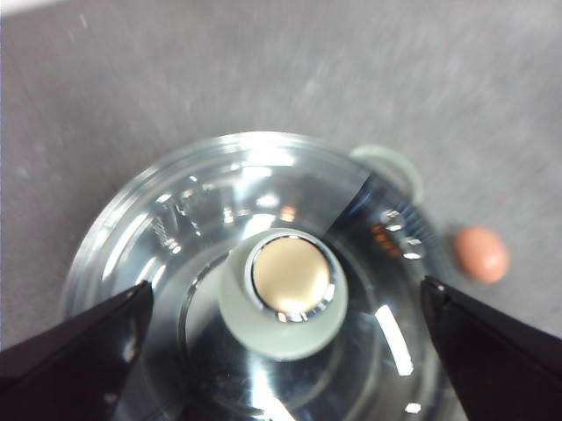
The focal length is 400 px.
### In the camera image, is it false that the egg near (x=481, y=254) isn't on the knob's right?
yes

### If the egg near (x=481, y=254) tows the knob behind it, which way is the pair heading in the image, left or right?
right

